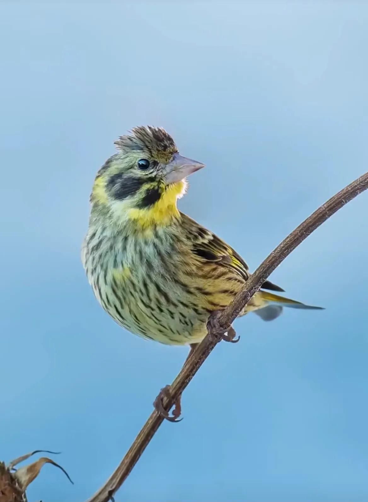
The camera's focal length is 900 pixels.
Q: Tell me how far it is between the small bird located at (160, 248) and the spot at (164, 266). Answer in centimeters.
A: Approximately 0.6 centimeters.
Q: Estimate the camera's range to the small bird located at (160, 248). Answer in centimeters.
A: Approximately 28.9 centimeters.
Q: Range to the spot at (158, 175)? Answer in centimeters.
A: Approximately 28.3 centimeters.
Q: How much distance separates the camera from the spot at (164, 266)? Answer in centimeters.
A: Approximately 28.8 centimeters.
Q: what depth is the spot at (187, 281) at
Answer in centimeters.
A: Approximately 29.1 centimeters.
